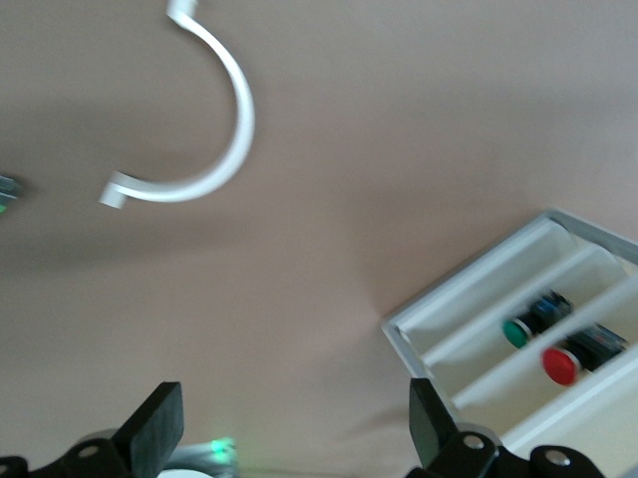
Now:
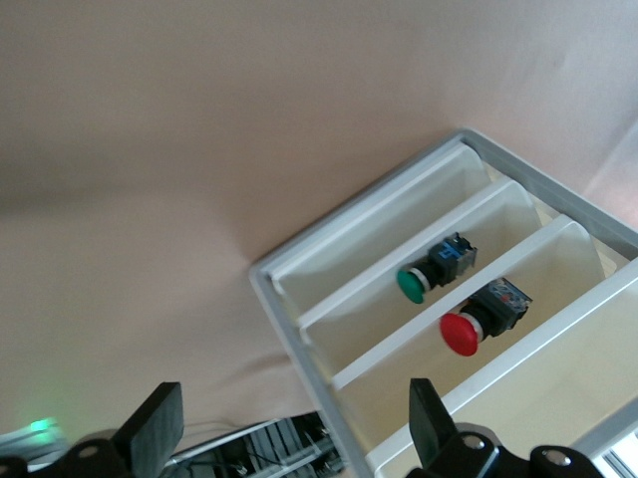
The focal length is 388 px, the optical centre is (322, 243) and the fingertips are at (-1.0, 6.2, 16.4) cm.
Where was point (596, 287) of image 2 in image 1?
out of view
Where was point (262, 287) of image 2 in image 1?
[392, 335]
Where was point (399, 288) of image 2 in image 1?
[505, 336]
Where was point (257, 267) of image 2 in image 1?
[387, 319]
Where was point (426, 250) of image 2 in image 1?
[526, 305]
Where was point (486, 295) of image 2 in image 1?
[582, 336]
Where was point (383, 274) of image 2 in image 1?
[491, 323]
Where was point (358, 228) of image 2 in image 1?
[467, 290]
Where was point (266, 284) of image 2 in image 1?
[395, 333]
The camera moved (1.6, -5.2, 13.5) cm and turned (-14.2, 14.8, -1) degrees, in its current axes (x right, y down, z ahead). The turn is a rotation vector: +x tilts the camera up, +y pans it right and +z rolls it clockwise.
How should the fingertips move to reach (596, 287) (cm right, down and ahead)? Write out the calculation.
In image 1: out of view, so can't triangulate
Depth ≈ 27.8 cm
Right of the camera ≈ 19.9 cm
Down from the camera ≈ 3.2 cm
From the fingertips = (right, down, depth) − fingertips = (19.9, 3.2, 27.8) − (-1.0, 6.2, 16.4) = (20.9, -3.0, 11.4) cm
Between the fingers? no
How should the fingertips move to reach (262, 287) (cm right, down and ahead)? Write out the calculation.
In image 1: (392, 335)
Lens distortion: small
With the camera's turn undone = (392, 335) rotated by (14.2, -14.8, 1) degrees = (289, 236)
Disparity in y = 236 − 287 = -51 px
Pixels from centre = 236 − 243 = -7 px
Depth = (focal length × move down − pixels from centre × move ahead) / disparity = (388 × (-5.2) − (-7) × 13.5) / (-51) = (-2017.6 − (-94.5)) / (-51) = -1923.1 / (-51) = 37.7 cm
Right of the camera = (x − centre x) × depth / focal length = (262 − 322) × 37.7 / 388 = -5.8 cm
Down from the camera = (y − centre y) × depth / focal length = (287 − 243) × 37.7 / 388 = 4.3 cm
From the fingertips = (right, down, depth) − fingertips = (-5.8, 4.3, 37.7) − (-1.0, 6.2, 16.4) = (-4.8, -1.9, 21.3) cm
Between the fingers? no
